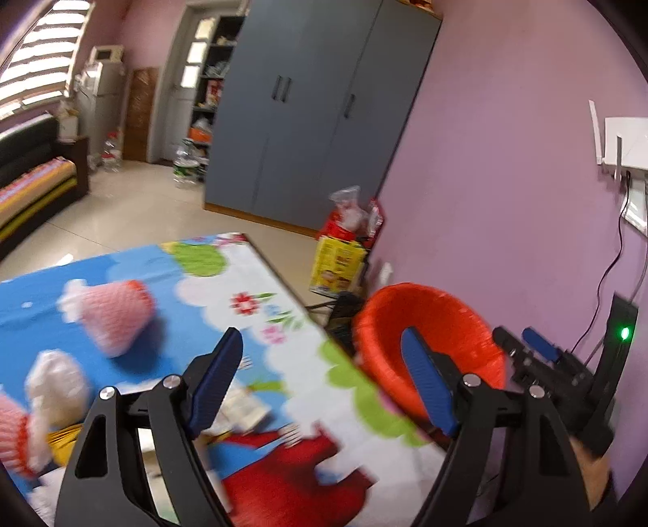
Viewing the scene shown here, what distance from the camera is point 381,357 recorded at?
0.28 m

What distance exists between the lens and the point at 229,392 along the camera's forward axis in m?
0.21

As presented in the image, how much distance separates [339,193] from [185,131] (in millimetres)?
2272

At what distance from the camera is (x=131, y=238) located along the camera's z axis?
121.9 cm

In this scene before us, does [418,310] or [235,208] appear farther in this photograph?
[235,208]

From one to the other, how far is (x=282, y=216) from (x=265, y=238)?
22.0 cm

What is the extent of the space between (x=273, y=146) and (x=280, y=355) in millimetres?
1487

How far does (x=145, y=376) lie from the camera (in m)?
0.20

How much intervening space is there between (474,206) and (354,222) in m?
0.99

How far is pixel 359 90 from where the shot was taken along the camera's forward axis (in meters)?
1.23

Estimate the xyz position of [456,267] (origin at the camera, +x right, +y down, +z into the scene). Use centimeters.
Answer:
(38.1, 0.2, 64.0)

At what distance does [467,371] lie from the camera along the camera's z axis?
0.38m

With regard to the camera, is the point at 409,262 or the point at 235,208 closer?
the point at 409,262

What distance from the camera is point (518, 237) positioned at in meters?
0.42

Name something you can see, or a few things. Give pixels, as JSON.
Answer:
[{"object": "white wad", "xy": [57, 385]}, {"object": "pink foam net", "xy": [114, 316]}]

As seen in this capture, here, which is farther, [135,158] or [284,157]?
[135,158]

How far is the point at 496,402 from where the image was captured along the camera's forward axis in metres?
0.06

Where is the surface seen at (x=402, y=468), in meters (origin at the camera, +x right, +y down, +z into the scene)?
(0.084, 0.214, 0.189)
